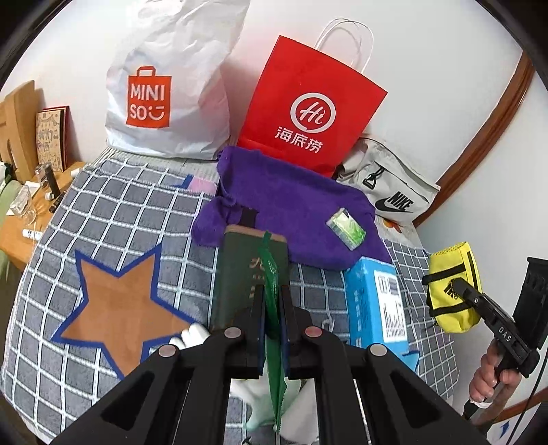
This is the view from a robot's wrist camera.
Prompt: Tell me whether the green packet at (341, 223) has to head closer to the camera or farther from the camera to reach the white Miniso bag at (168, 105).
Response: Closer.

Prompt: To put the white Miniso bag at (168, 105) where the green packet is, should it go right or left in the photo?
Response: Right.

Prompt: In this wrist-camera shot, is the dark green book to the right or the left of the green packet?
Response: Left.

